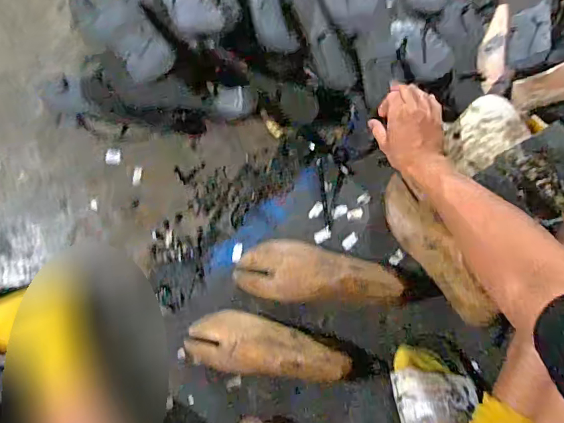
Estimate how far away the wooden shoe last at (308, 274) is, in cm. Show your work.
Opposite edges: (232, 274), (399, 276)
True size ≈ 23.7 cm
Size in the image = √((399 - 232)² + (276 - 274)²) = 167 px
Focal length ≈ 460 px
Distance = focal length × true size / size in the image = 460 × 23.7 / 167 = 65.3 cm
